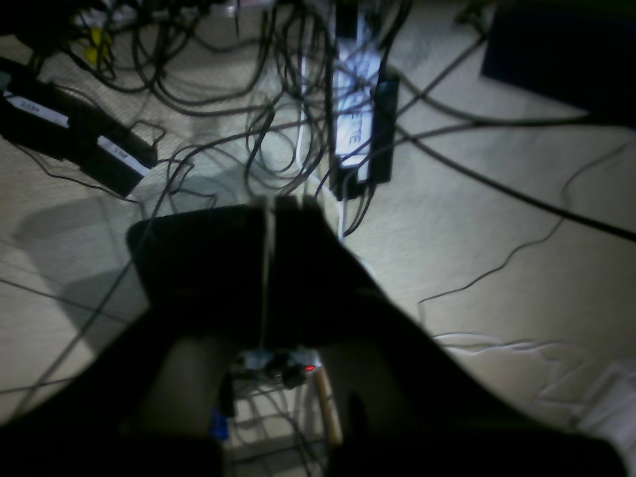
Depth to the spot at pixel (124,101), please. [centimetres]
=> 60.0 cm
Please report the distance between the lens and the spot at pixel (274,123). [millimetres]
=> 670 mm
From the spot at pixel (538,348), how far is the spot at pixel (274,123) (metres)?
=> 1.236 m
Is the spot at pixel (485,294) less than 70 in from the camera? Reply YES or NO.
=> YES
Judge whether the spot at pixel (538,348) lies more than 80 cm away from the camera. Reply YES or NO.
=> YES
